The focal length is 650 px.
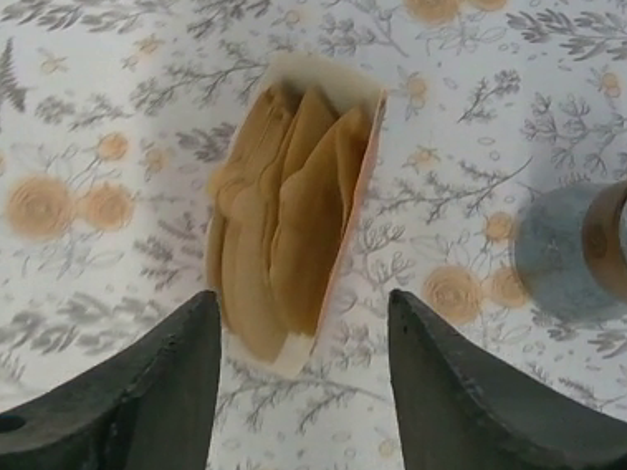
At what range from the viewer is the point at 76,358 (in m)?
0.384

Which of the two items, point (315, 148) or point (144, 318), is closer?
point (315, 148)

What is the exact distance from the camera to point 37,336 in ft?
1.255

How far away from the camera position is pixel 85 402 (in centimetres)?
8.4

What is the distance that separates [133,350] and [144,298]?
29.6cm

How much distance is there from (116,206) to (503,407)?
0.351 meters

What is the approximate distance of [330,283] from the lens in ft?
1.046

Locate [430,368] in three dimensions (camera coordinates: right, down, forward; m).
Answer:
(0.018, 0.021, 0.101)

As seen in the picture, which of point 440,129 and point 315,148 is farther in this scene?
point 440,129

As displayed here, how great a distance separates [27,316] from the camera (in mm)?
383

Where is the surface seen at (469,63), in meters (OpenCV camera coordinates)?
(0.105, -0.116, 0.437)

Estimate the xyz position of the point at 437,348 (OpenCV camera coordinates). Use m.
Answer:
(0.020, 0.018, 0.105)

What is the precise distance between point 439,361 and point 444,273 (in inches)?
12.75

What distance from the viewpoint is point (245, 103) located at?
1.363 feet

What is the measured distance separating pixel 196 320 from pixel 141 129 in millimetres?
306

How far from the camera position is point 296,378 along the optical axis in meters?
0.398

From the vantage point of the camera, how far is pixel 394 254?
1.360 ft

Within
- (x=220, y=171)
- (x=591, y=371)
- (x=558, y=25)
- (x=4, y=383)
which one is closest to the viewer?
(x=220, y=171)

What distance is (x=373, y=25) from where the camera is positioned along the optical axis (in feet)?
1.419

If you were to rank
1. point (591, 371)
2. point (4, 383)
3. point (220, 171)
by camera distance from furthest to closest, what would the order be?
point (591, 371)
point (4, 383)
point (220, 171)

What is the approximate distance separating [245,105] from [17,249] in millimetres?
166

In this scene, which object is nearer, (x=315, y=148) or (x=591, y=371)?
(x=315, y=148)

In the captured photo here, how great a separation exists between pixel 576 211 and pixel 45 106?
35.0 centimetres
